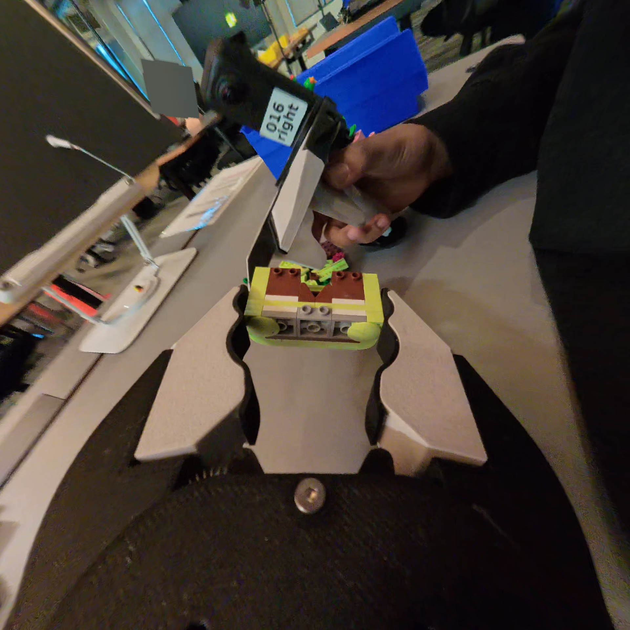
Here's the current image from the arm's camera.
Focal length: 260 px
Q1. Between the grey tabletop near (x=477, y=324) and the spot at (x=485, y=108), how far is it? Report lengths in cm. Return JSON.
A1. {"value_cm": 18.3}

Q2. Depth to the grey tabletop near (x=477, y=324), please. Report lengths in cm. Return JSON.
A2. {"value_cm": 17.8}

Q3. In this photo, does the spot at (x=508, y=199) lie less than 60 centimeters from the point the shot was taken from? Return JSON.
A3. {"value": true}

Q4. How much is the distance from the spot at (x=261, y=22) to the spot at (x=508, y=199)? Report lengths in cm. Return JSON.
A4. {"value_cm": 605.8}

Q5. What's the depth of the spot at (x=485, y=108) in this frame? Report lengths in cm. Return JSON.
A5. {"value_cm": 21.7}

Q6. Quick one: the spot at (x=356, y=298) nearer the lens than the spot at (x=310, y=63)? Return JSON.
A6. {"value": true}

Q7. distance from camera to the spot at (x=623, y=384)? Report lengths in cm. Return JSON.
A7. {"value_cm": 11.2}

